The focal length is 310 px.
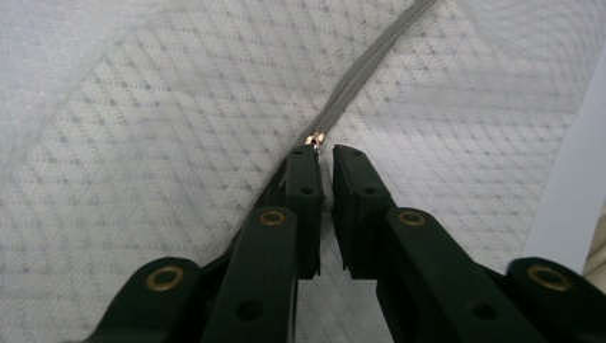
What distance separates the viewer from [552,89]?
0.454 feet

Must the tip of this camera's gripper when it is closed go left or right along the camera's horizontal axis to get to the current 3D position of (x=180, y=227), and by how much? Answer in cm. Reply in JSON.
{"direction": "left", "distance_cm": 5.3}

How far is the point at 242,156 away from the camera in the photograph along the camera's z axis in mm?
119

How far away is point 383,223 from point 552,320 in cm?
3.4

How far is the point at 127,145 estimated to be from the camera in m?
0.113

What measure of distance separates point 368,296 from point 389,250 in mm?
42

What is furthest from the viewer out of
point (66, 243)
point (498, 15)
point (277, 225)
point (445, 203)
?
point (498, 15)

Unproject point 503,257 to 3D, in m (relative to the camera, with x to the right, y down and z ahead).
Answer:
(0.075, 0.032, 0.116)

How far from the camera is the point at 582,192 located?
12.7 centimetres

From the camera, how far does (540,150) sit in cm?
13.1

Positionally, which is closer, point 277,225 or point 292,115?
point 277,225

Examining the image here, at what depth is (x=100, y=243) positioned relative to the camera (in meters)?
0.104

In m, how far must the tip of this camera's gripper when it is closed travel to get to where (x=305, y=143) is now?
0.019

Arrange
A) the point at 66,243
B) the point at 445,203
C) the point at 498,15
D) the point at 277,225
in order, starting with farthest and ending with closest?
the point at 498,15, the point at 445,203, the point at 66,243, the point at 277,225

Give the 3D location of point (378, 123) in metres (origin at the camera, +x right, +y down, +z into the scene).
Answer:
(0.032, -0.020, 0.131)

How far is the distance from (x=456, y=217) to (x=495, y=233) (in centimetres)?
1.5

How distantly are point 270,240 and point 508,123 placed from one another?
124 millimetres

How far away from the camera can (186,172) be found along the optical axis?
11.5 cm

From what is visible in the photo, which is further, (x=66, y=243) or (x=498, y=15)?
(x=498, y=15)

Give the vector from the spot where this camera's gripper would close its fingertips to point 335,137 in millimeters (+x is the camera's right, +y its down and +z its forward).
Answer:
(3, -15, 12)

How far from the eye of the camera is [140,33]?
0.400ft

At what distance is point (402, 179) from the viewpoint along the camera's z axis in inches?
4.85

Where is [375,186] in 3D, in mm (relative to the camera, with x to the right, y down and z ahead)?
(19, 4, 83)

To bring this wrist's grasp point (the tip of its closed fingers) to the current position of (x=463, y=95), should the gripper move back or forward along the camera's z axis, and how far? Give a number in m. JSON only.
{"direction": "forward", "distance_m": 0.022}

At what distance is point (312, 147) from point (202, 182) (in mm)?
43

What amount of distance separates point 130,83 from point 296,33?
0.225ft
